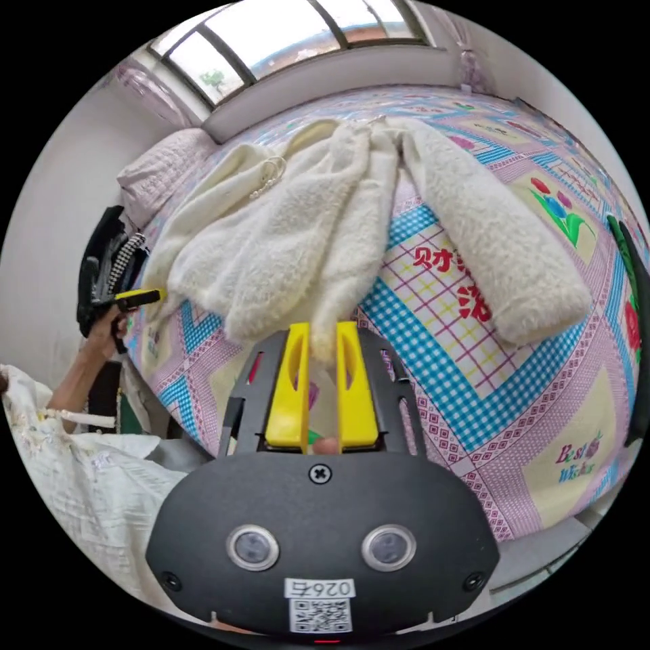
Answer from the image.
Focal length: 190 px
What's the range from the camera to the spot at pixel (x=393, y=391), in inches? Approx. 2.9 in
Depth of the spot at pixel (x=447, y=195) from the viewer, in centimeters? Approx. 13.9 cm
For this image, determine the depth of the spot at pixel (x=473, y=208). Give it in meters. Approx. 0.114 m
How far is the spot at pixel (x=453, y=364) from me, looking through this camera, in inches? Approx. 5.7 in
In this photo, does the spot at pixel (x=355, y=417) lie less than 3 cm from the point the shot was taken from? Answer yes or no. No
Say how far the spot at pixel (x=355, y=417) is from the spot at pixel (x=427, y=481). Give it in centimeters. Approx. 3.4 cm
